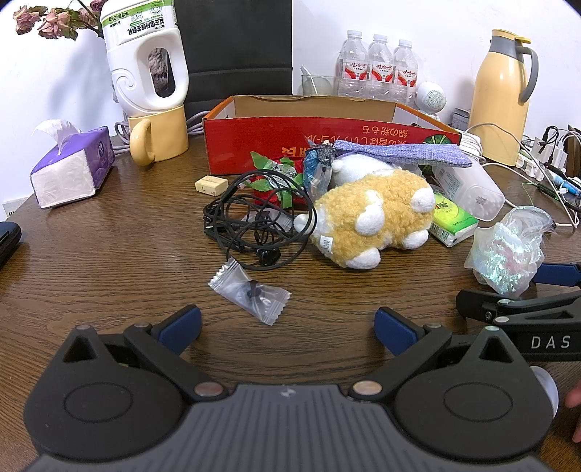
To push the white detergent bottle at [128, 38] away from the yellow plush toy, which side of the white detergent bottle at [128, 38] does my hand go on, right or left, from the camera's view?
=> right
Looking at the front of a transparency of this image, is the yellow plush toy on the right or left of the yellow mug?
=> right
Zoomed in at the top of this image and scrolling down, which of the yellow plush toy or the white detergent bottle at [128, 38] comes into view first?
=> the white detergent bottle
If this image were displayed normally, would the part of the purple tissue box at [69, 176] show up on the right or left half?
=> left
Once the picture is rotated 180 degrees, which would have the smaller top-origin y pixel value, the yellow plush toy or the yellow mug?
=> the yellow plush toy
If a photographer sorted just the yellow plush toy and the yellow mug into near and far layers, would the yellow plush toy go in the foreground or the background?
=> the foreground
